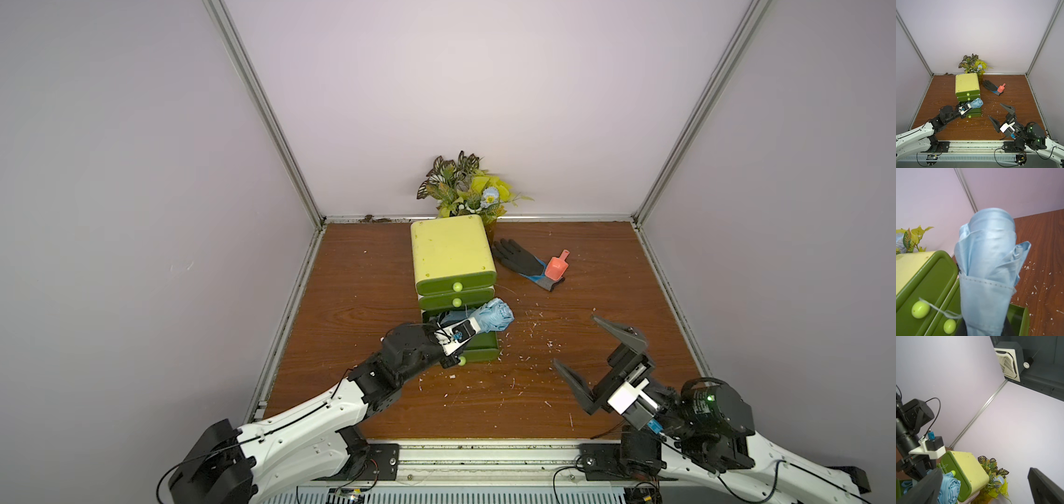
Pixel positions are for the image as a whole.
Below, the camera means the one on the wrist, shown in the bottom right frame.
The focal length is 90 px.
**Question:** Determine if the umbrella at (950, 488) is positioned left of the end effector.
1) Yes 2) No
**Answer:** 1

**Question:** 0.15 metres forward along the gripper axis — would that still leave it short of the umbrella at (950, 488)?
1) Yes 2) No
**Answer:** 2

